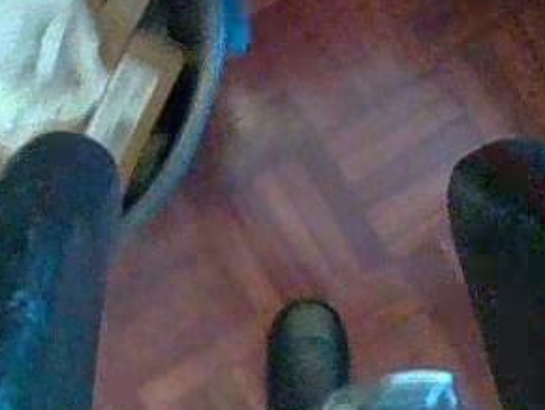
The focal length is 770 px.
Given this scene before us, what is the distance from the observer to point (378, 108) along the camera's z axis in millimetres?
653

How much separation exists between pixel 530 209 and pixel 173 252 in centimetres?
58.6

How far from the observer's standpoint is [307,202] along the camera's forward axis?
0.657m

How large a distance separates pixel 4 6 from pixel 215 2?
0.141m

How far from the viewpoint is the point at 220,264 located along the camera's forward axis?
65.9 cm

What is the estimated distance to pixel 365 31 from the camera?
649 mm

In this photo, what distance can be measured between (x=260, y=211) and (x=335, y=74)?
0.135 m

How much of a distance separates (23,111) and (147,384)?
0.289 m

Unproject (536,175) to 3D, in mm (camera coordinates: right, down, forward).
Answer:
(30, -3, 87)

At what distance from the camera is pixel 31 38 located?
1.502 feet

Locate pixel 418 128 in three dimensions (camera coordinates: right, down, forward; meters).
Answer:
(0.123, -0.066, 0.655)

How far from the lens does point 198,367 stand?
0.664 metres

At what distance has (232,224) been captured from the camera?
65.7 centimetres

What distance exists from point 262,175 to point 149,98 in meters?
0.221

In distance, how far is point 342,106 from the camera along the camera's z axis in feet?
2.142

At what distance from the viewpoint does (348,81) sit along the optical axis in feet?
2.138

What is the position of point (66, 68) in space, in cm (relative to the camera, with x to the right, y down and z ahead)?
(-13.0, -8.5, 46.3)

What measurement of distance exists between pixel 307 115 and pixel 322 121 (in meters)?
0.014
